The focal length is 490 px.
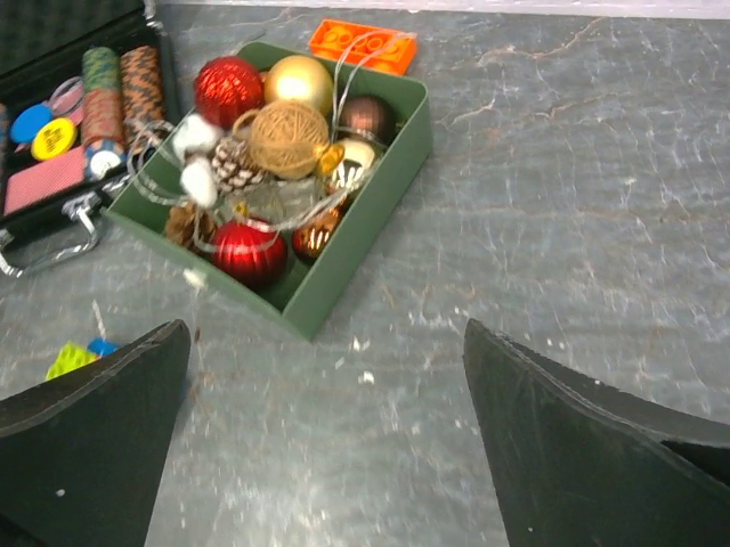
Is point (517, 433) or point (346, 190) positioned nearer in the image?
point (517, 433)

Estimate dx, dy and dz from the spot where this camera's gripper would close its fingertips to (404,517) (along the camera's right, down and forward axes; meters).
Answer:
(0.035, 0.127, 0.142)

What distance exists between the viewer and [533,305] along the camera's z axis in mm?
330

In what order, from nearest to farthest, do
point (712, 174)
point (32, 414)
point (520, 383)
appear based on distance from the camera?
point (32, 414) → point (520, 383) → point (712, 174)

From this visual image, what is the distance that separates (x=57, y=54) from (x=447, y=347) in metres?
0.530

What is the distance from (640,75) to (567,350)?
22.9 cm

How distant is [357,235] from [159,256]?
0.622 ft

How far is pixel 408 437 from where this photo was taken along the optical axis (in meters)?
0.310

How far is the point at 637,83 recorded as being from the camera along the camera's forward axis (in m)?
0.387

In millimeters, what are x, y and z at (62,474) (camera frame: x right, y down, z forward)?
(-49, 33, 76)

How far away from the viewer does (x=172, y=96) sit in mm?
463

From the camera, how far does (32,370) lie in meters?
0.394

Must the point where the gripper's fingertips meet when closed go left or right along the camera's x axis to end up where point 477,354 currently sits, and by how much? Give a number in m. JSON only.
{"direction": "right", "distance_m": 0.043}

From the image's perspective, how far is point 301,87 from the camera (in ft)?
1.222

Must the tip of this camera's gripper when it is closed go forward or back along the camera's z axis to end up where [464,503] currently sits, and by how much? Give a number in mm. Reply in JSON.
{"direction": "forward", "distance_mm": 139}

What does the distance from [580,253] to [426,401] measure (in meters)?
0.143

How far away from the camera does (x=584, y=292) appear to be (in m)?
0.327

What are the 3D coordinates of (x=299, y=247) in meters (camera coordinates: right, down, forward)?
(-0.047, -0.018, 0.347)

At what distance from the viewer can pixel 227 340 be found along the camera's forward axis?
36.7 centimetres

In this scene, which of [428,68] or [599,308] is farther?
[428,68]

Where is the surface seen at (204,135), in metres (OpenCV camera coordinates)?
(-0.126, -0.109, 0.379)

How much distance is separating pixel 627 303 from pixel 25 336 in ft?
1.555

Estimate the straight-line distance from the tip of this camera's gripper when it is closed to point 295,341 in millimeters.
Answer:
212

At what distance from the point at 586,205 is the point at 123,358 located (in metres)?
0.329

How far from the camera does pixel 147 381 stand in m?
0.112

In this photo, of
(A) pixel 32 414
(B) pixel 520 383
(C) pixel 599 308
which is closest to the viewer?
(A) pixel 32 414

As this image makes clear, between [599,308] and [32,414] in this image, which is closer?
[32,414]
